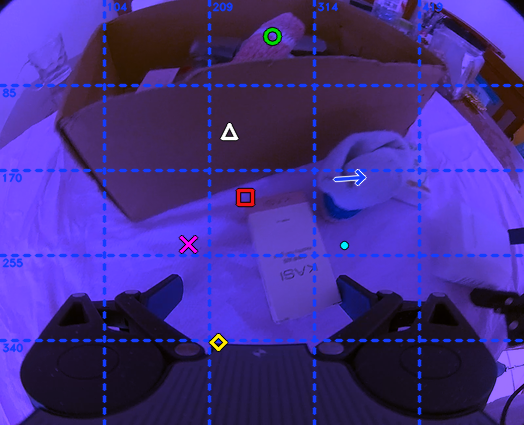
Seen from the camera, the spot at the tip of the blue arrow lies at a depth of five inches.
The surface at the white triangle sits five inches from the camera.
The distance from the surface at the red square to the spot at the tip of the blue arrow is four inches.
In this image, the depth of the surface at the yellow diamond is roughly six inches.
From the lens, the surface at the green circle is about seven inches away.
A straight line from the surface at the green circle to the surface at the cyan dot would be seven inches long.
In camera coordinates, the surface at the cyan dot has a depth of seven inches.
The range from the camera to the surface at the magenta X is seven inches.
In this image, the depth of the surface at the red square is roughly seven inches.
